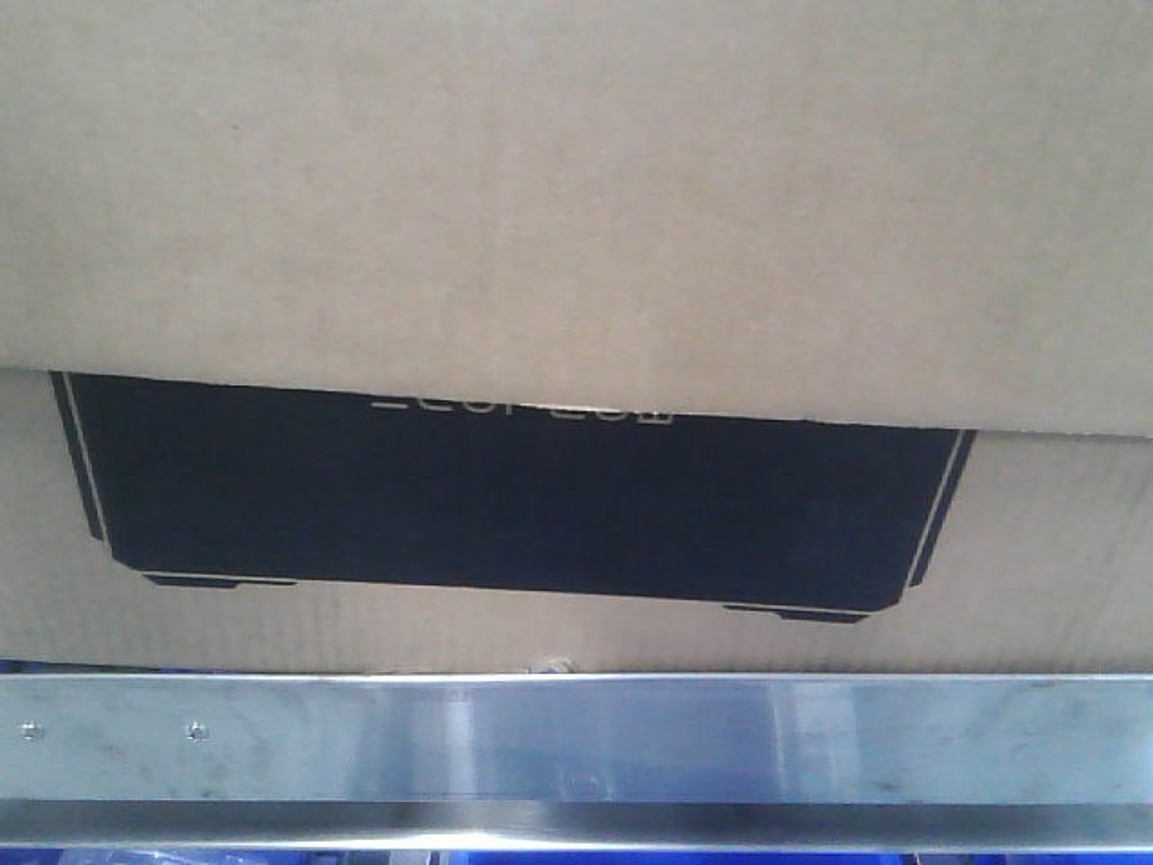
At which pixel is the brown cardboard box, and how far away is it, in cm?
(281, 393), 24.2 cm
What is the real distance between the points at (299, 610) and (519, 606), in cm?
7.0
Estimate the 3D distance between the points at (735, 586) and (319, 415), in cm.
13.6
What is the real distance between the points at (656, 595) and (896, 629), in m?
0.080
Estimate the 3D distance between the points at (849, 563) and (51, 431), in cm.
23.6
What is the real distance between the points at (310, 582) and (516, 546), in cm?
6.6
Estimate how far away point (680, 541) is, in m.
0.269
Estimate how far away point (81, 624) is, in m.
0.285
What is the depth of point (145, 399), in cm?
24.3
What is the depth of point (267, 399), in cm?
24.3
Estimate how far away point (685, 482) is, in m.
0.258
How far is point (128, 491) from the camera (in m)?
0.259
